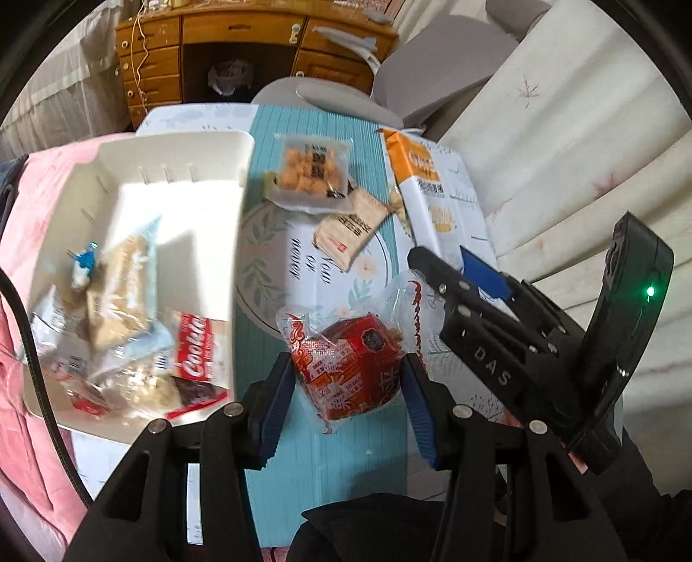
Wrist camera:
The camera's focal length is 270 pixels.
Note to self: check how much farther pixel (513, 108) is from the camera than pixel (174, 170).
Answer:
6.6 centimeters
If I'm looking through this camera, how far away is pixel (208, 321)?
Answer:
23.0 centimeters
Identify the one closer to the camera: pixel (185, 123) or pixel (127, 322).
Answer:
pixel (127, 322)
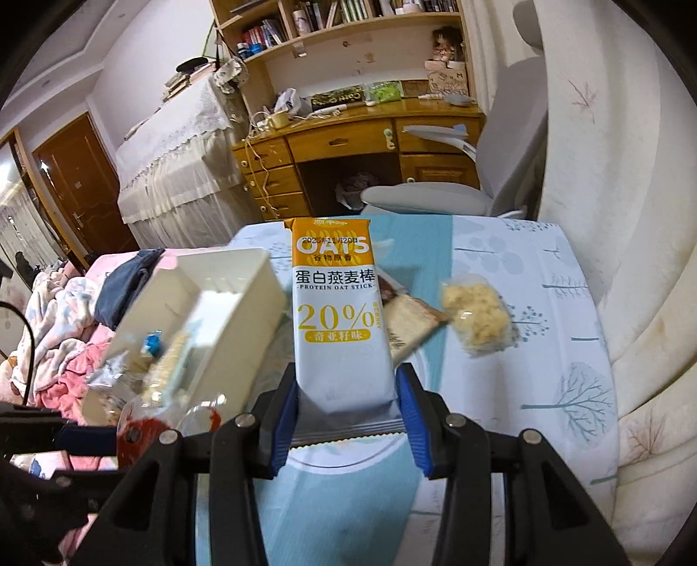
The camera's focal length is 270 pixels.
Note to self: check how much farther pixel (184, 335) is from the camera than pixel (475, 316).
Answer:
4.0 centimeters
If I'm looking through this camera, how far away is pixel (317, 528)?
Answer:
17.5 centimeters
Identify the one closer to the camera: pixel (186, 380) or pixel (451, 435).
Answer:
pixel (451, 435)
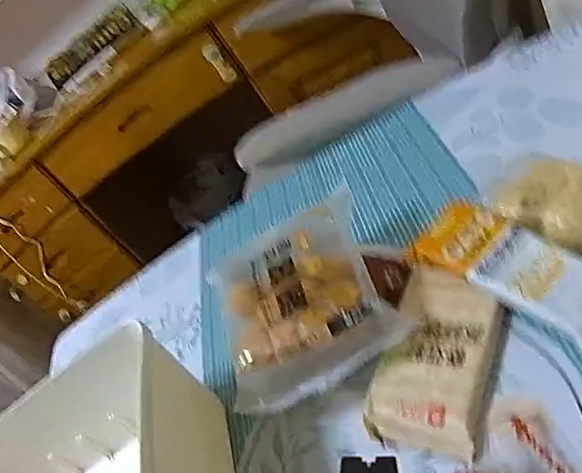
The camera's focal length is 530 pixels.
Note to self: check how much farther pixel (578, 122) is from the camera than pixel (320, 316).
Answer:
6.8 centimeters
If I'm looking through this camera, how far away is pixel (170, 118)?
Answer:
111.3 centimeters
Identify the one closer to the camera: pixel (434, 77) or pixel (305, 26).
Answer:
pixel (434, 77)
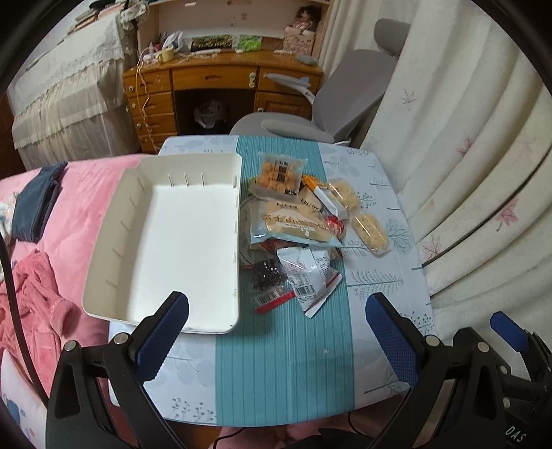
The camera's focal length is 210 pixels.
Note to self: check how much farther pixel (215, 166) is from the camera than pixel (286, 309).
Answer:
6.3 centimeters
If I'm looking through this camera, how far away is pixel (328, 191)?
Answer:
43.9 centimeters
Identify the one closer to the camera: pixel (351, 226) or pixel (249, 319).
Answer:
pixel (249, 319)
